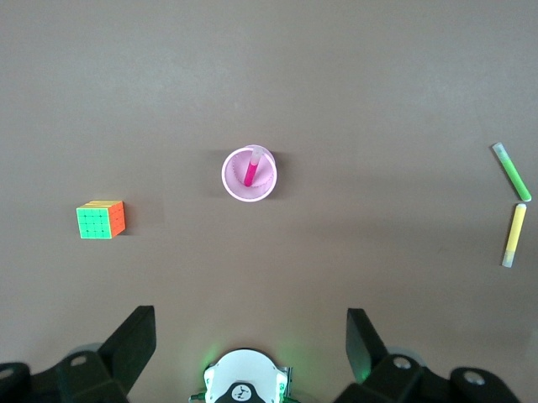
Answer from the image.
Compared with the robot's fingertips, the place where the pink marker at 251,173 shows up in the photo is higher.
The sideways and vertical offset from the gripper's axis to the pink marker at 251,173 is 2.6 centimeters to the left and 8.2 centimeters up.
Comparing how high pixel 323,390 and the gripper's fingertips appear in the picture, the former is lower.
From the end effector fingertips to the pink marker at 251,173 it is 44.3 centimeters.
